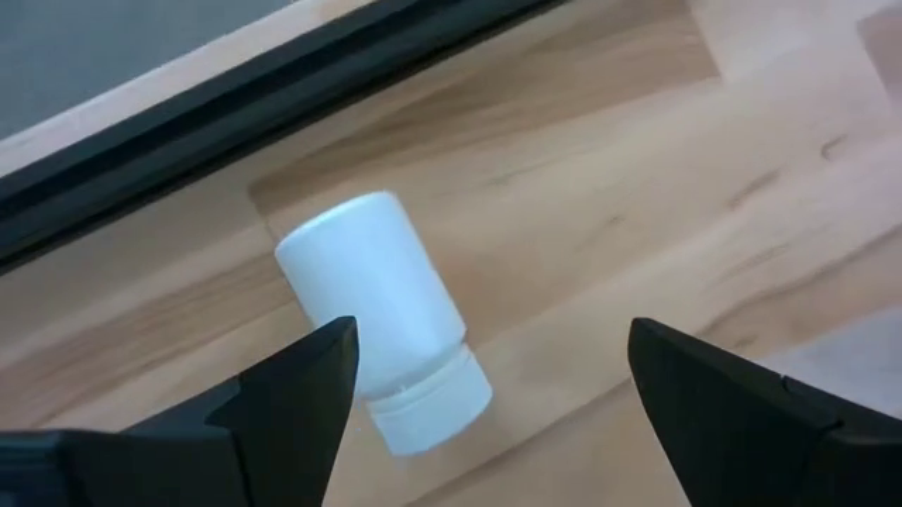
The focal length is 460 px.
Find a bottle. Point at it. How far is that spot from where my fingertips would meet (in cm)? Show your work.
Where the fingertips would meet: pixel (497, 337), depth: about 11.0 cm
Bottle: pixel (353, 258), depth: about 13.5 cm
Forward = object depth - fingertip depth = 13.5 - 11.0 = 2.5 cm
Right of the fingertips: about -4.0 cm
Down from the fingertips: about -1.9 cm
Distance = sqrt(forward^2 + right^2 + down^2) = sqrt(2.5^2 + (-4.0)^2 + (-1.9)^2) = 5.1 cm
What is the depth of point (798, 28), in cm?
17.3
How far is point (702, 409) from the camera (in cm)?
7.9
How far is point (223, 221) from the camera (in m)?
0.163
